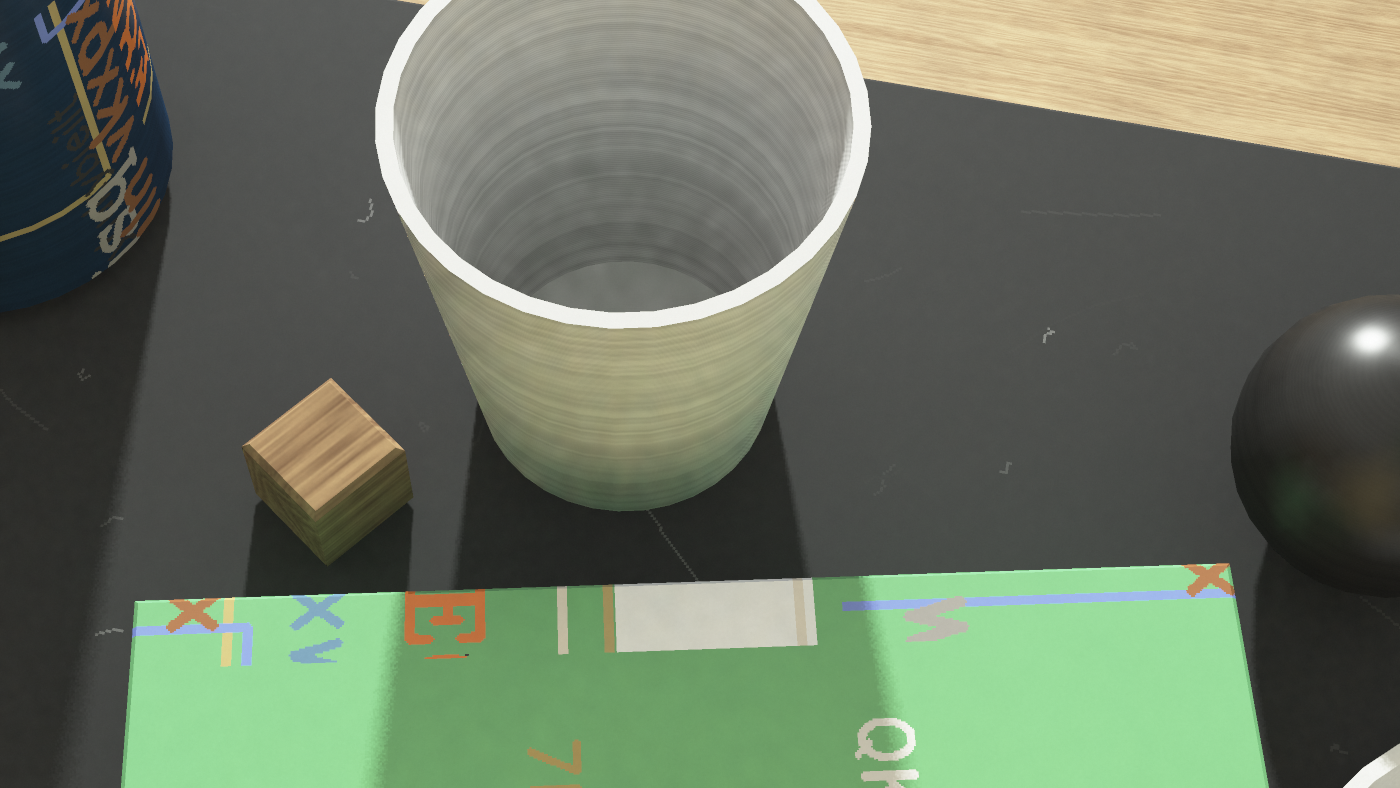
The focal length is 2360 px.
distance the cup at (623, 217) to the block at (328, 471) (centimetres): 8.2
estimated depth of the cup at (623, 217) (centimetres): 47.6
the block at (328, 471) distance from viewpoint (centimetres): 44.1
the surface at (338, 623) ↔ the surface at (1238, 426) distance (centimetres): 17.0
